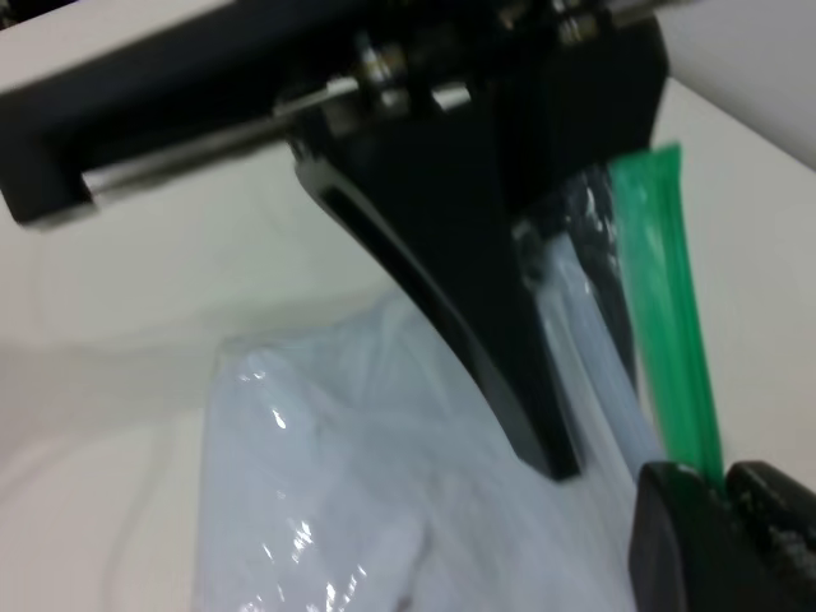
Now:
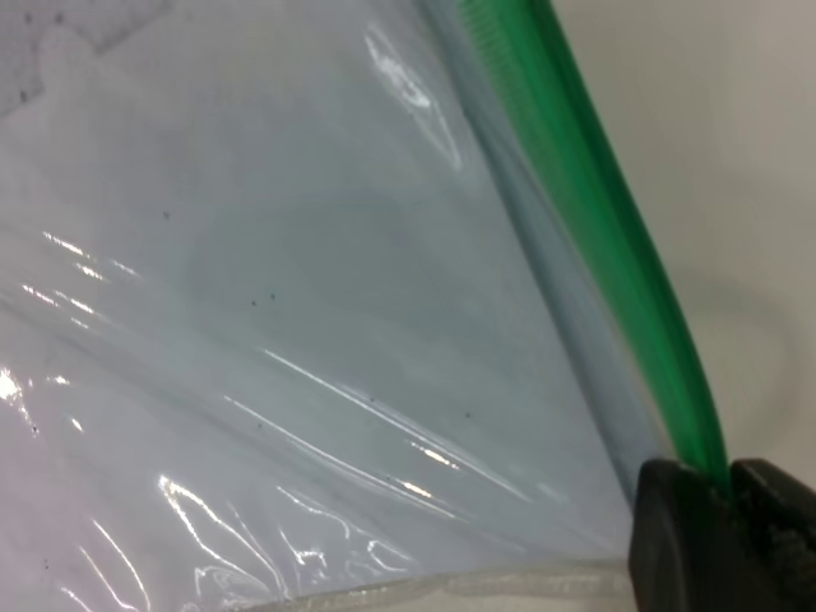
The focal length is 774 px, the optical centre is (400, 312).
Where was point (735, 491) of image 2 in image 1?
on the gripper
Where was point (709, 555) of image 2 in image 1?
on the gripper
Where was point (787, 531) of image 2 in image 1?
on the gripper
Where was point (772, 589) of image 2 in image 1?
on the gripper
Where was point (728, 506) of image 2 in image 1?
on the gripper
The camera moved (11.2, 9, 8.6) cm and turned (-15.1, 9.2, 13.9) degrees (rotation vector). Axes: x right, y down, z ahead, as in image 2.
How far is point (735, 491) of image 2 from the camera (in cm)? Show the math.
Same point in image 1: it moves with the camera, so can't triangulate
Depth ≈ 11.4 cm
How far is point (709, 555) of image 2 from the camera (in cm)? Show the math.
Same point in image 1: it moves with the camera, so can't triangulate
Depth ≈ 10.1 cm
